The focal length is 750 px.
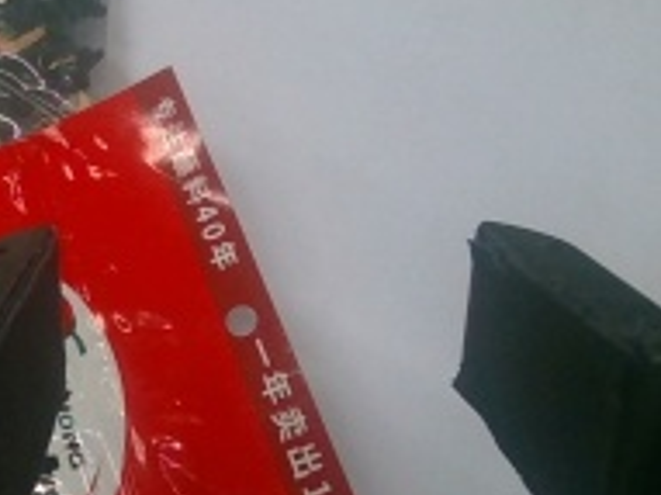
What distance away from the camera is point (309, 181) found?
0.250m

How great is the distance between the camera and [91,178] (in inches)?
7.93

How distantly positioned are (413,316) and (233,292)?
0.061 metres

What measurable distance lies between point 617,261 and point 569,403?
0.598 ft

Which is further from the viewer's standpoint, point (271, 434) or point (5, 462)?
point (271, 434)

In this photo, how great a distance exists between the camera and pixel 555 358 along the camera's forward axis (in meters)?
0.085

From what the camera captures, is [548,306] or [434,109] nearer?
[548,306]

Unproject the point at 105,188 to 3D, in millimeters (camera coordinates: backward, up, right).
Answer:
(-200, 16, -62)

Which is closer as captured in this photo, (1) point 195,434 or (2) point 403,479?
(1) point 195,434

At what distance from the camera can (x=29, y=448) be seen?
0.080m

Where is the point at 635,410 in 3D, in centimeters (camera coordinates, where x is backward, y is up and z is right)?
(-7.5, -1.5, 2.7)

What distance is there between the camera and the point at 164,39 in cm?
27.8

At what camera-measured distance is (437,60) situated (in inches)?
11.71

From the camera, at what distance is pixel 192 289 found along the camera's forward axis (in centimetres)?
18.9

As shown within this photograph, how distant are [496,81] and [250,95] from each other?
95 mm

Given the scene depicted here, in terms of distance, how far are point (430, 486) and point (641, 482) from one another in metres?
0.127

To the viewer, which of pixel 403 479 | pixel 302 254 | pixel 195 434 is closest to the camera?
pixel 195 434

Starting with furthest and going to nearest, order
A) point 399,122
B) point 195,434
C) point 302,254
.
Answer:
point 399,122 → point 302,254 → point 195,434

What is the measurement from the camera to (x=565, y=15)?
12.91 inches

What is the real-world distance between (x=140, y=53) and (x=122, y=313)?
124 mm

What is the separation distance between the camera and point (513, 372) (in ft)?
0.305

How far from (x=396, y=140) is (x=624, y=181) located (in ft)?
0.258

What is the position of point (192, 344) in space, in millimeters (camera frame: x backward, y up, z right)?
(-184, -24, -35)
